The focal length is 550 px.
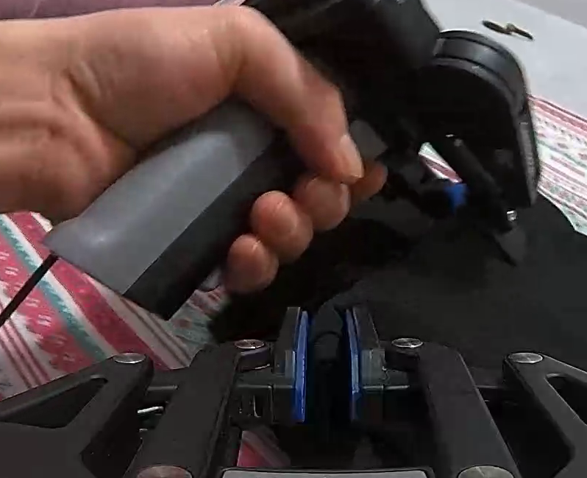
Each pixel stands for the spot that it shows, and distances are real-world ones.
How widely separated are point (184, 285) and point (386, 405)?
0.08 m

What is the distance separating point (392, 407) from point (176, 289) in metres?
0.08

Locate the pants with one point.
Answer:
(582,325)

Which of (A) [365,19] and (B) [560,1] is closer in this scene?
(A) [365,19]

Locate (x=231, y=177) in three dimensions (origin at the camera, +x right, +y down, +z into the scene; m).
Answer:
(-0.018, -0.018, 0.160)

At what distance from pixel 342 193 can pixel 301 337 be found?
0.08 metres

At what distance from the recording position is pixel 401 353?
0.319 ft

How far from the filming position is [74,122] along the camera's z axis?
139mm

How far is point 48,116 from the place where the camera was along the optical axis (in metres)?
0.14

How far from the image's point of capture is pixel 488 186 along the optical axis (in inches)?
8.70

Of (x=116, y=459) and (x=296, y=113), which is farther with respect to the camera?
(x=296, y=113)

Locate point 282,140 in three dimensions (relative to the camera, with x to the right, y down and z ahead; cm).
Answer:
(-0.4, -3.0, 16.9)

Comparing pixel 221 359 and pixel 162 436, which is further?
pixel 221 359

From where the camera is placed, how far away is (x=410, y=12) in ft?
0.52

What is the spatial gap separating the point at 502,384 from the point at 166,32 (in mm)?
119

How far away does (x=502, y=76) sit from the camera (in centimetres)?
16.5

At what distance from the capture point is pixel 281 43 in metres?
0.15

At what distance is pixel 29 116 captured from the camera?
0.435 ft
